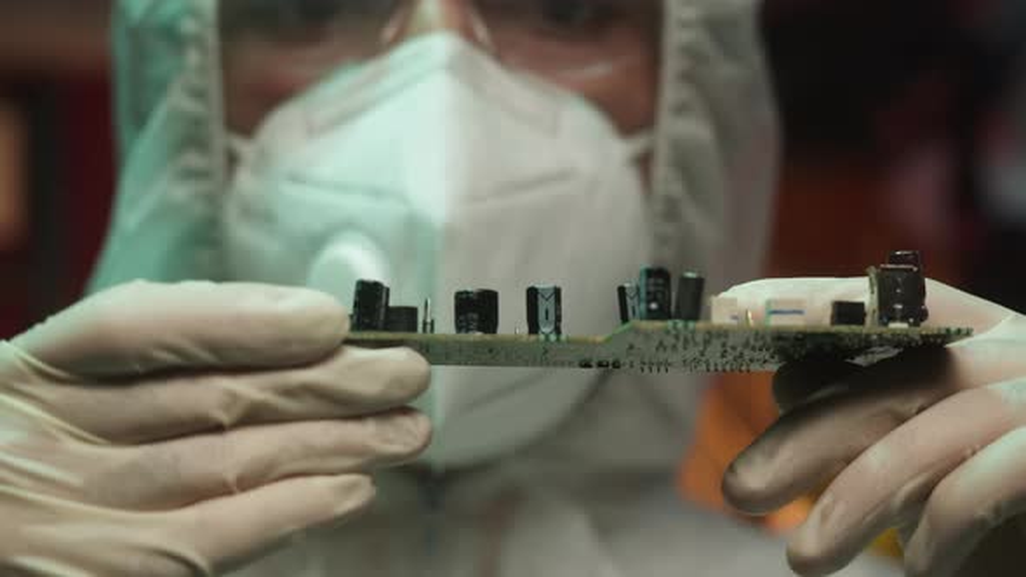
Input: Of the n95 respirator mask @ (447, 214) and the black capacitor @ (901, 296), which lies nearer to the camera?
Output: The black capacitor
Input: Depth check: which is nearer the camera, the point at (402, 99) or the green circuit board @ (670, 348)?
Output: The green circuit board @ (670, 348)
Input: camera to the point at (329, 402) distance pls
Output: 385 millimeters
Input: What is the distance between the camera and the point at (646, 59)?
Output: 547 millimeters
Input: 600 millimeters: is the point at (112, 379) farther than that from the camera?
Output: Nope
